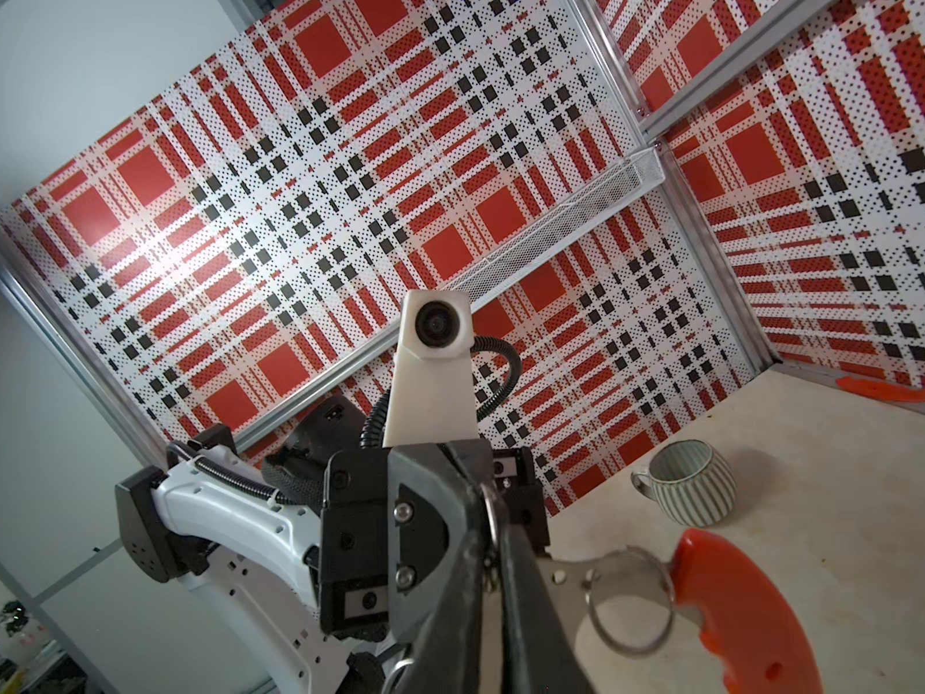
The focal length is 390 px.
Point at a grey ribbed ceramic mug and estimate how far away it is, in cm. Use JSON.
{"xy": [689, 480], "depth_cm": 48.1}
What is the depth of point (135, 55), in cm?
64.1
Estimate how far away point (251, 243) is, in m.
0.681
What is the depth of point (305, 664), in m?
0.404
